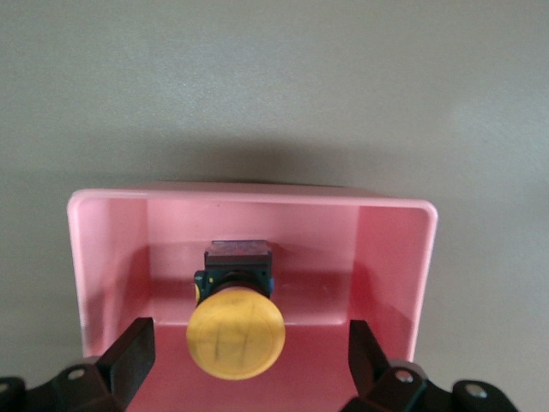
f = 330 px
From the look of it, the pink bin is 21.0 cm from the camera.
The yellow button seen at (235, 330) measures 3.6 cm across.
